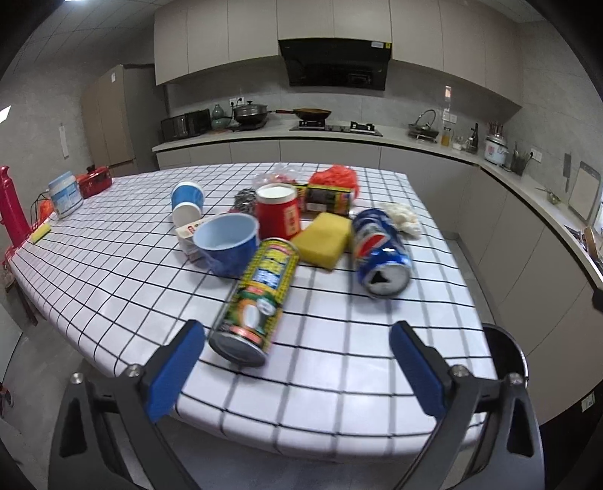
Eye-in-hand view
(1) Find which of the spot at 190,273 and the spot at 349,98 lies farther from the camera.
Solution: the spot at 349,98
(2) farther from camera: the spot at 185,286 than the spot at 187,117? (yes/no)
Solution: no
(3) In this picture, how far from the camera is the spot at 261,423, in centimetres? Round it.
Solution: 15 cm
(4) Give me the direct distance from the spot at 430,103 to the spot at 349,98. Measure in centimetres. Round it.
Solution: 81 cm
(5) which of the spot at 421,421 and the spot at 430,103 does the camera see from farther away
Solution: the spot at 430,103
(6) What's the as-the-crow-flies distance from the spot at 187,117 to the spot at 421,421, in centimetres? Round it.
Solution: 243 cm
